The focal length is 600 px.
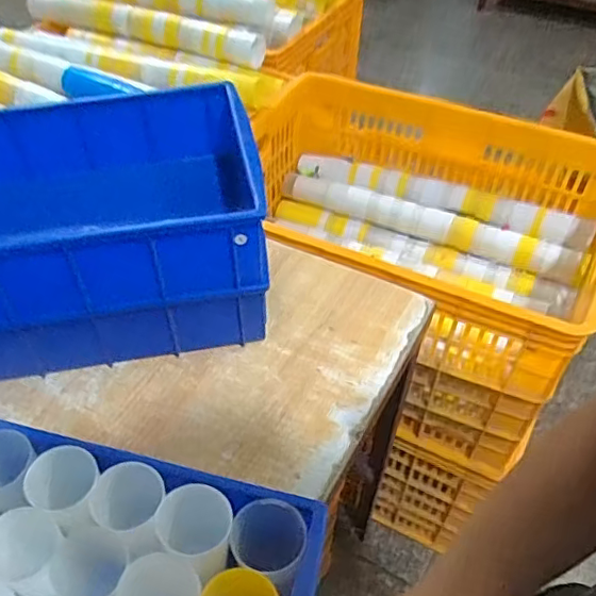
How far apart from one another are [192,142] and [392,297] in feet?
1.139

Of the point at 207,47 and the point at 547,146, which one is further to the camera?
the point at 207,47

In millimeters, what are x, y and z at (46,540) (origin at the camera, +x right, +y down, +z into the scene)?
(-217, 208, 488)

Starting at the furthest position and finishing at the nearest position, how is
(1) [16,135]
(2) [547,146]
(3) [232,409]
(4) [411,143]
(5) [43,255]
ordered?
1. (4) [411,143]
2. (2) [547,146]
3. (1) [16,135]
4. (3) [232,409]
5. (5) [43,255]

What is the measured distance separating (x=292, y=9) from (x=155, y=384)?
1063 mm

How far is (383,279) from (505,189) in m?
0.503

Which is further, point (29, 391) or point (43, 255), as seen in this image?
point (29, 391)

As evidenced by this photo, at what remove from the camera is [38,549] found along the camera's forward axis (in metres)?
0.482

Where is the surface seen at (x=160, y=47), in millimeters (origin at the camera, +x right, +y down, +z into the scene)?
(-304, -547, 1357)

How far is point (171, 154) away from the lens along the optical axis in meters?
0.844

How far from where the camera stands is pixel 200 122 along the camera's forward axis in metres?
0.827

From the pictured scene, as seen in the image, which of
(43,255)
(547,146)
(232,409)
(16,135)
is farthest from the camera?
(547,146)

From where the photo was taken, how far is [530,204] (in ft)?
3.819

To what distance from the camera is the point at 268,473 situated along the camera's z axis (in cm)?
63.0

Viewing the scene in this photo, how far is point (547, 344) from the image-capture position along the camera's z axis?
32.24 inches

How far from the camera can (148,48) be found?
53.24 inches

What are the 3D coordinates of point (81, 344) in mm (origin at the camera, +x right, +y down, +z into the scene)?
(-261, 56, 706)

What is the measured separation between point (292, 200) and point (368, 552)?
31.48 inches

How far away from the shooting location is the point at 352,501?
1349 millimetres

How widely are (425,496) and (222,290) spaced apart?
76.4cm

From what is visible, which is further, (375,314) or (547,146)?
(547,146)

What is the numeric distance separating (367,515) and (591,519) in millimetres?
1054

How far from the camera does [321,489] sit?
2.020 feet
